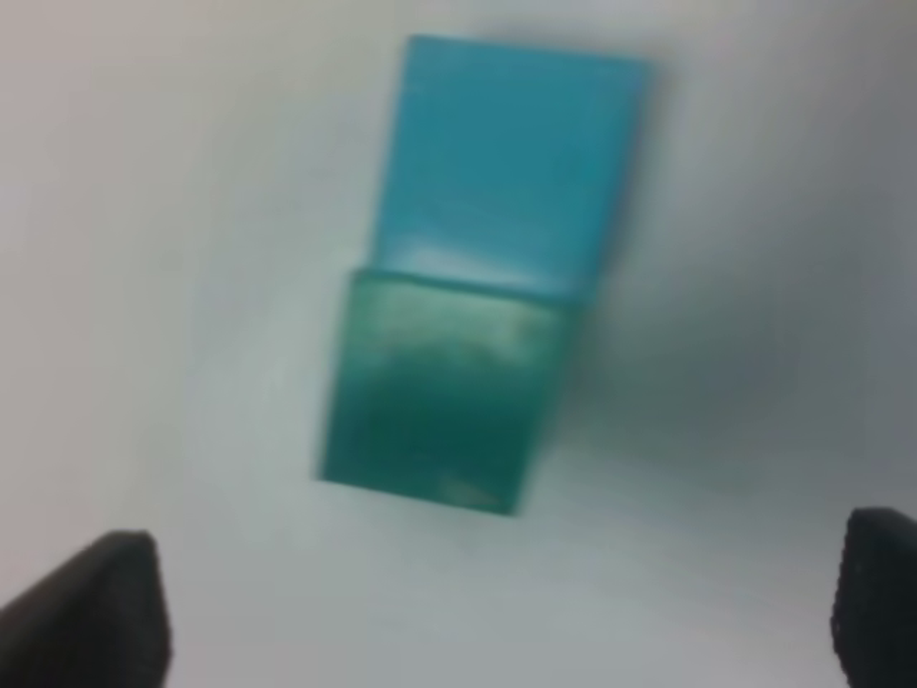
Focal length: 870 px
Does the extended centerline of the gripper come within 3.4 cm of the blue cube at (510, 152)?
Nope.
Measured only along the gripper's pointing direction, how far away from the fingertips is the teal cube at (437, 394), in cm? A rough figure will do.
Roughly 4 cm.
